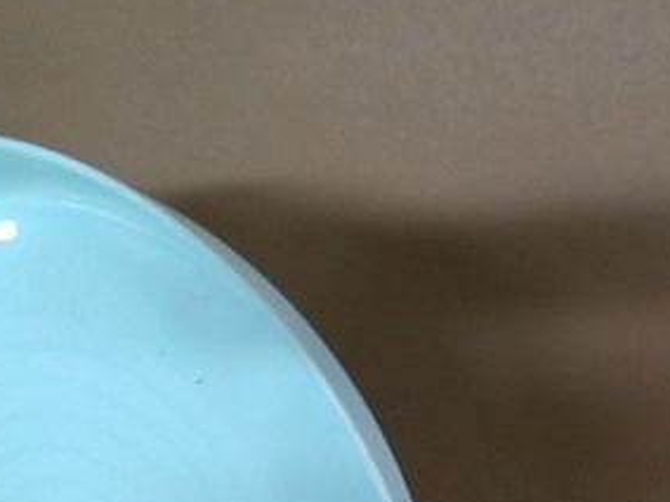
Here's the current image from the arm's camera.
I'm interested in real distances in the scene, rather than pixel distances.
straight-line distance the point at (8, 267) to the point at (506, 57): 137 mm
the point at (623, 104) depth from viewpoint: 246 mm
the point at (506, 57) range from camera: 252 mm
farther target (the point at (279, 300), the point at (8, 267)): the point at (8, 267)
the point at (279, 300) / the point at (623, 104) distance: 132 mm
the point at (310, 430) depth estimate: 170 mm
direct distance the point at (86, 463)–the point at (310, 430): 52 mm
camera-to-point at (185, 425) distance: 182 mm
